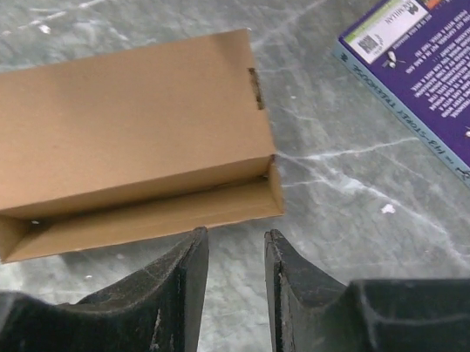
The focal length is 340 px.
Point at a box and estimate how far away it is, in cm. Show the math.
Location: (139, 144)
Edge pixels: (106, 55), (140, 240)
Apparent size = sqrt((140 - 106)**2 + (240 - 55)**2) = 188 px
Actual size ~ 12.3 cm
Depth = focal length * actual size / apparent size = 340 * 12.3 / 188 = 22.2 cm
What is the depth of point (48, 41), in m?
0.28
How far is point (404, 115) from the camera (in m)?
0.27
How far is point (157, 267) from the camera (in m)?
0.10
